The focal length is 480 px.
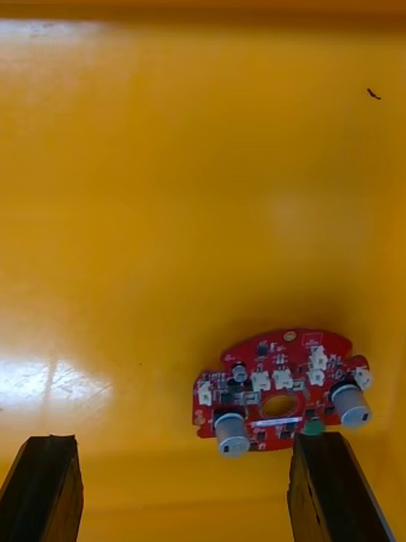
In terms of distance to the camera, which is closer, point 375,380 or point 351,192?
point 351,192

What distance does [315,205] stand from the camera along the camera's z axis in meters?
0.220

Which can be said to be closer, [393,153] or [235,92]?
[235,92]

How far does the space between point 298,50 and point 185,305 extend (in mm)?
125

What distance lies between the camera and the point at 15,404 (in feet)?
0.801

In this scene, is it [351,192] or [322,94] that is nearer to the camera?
[322,94]

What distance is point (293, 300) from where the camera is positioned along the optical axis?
0.790 ft

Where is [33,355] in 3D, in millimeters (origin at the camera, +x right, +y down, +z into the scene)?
(-82, 41, 234)

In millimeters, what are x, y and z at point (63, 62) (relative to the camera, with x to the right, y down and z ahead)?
(-55, -82, 179)

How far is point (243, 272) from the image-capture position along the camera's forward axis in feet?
0.754

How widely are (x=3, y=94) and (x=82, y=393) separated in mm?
148

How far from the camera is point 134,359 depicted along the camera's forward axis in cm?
24.2

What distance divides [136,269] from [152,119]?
69mm

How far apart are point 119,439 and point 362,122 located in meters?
0.201

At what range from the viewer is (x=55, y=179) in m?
0.198

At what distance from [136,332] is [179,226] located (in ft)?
0.190

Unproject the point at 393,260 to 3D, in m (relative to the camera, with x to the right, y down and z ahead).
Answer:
(0.094, -0.005, 0.239)

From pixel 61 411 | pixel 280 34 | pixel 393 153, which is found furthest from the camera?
pixel 61 411

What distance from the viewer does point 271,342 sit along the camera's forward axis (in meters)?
0.235

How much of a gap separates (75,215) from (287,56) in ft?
0.367

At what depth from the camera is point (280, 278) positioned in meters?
0.234

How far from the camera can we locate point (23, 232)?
20.6cm

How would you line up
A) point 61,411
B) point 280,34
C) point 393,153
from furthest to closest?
point 61,411
point 393,153
point 280,34
